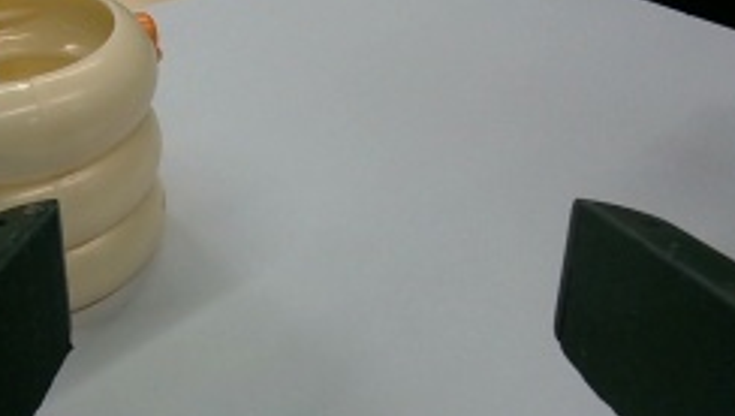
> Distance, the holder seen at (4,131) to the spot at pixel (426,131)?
24.5 centimetres
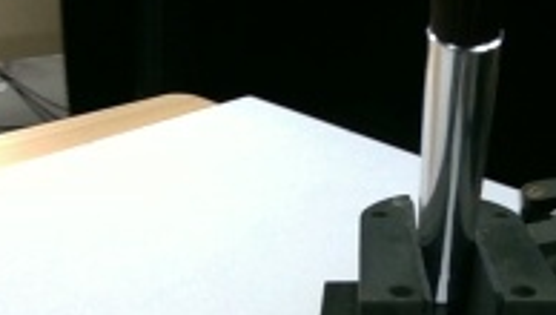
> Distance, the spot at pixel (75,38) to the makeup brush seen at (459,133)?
156.3 centimetres
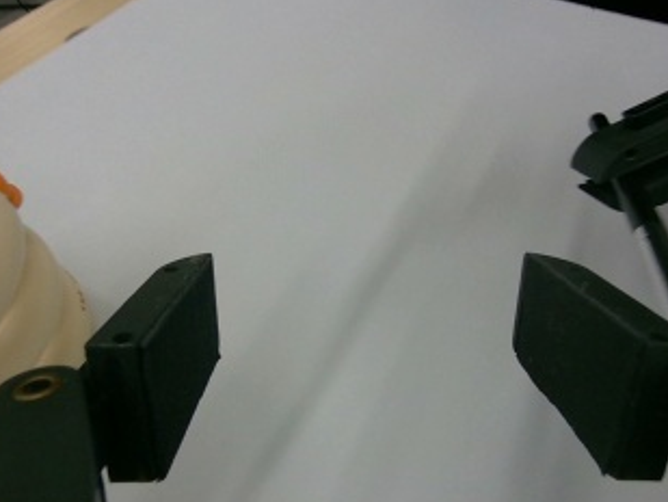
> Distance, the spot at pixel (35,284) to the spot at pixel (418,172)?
23.0 centimetres
